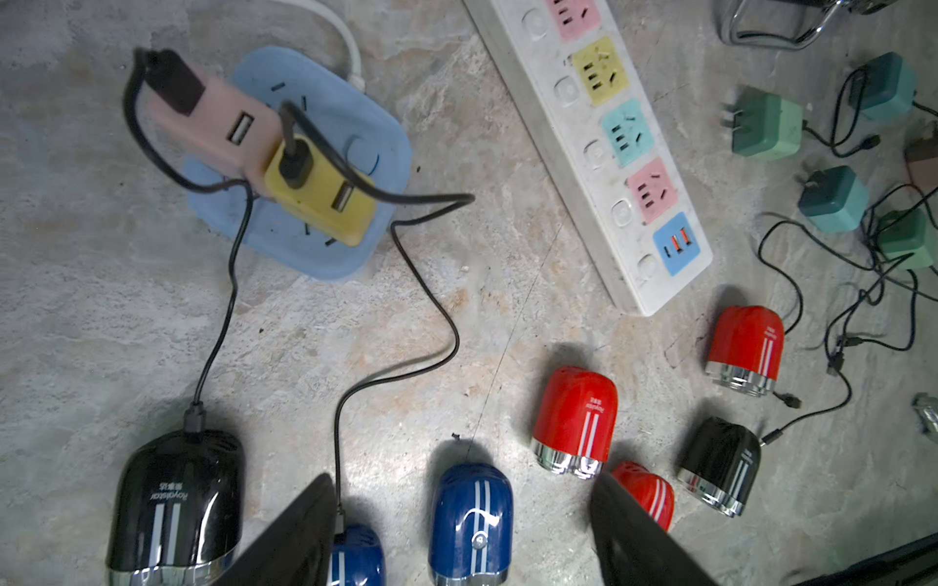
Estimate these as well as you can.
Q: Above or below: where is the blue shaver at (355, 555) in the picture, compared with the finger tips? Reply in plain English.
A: The blue shaver at (355, 555) appears below the finger tips in the picture.
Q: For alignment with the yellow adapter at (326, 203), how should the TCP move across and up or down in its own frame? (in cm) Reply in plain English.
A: The alignment correction needed for the yellow adapter at (326, 203) in the gripper's frame is 5.7 centimetres to the left and 6.0 centimetres up.
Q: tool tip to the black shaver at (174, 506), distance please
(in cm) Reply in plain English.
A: The black shaver at (174, 506) sits 16.5 centimetres from the gripper's fingertips.
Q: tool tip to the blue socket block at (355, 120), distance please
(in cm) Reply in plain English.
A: The blue socket block at (355, 120) sits 17.8 centimetres from the gripper's fingertips.
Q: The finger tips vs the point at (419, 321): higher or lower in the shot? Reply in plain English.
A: In the shot, the finger tips appear lower than the point at (419, 321).
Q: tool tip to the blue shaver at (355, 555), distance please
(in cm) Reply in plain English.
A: The blue shaver at (355, 555) sits 14.9 centimetres from the gripper's fingertips.
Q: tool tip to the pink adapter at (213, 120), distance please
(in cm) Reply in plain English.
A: The pink adapter at (213, 120) sits 15.0 centimetres from the gripper's fingertips.
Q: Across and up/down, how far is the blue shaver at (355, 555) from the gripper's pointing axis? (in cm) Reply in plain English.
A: In the gripper's own frame, pointing the fingers straight at the blue shaver at (355, 555) calls for a shift of 6.4 centimetres to the left and 12.7 centimetres down.
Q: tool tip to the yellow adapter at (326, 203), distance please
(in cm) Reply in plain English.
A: The yellow adapter at (326, 203) sits 11.2 centimetres from the gripper's fingertips.
